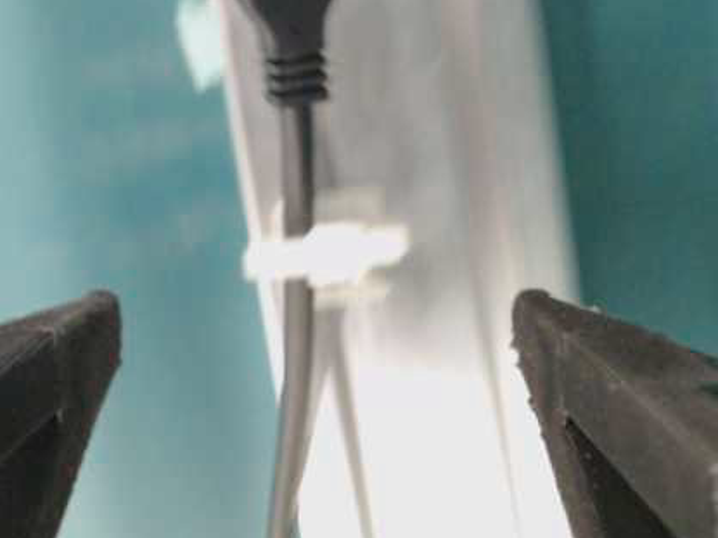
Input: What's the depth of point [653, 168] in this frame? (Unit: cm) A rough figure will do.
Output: 25
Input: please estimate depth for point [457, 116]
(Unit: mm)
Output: 225
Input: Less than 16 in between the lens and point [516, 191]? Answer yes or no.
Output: Yes
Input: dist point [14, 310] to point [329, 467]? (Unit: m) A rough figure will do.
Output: 0.08
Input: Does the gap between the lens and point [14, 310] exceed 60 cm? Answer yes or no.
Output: No
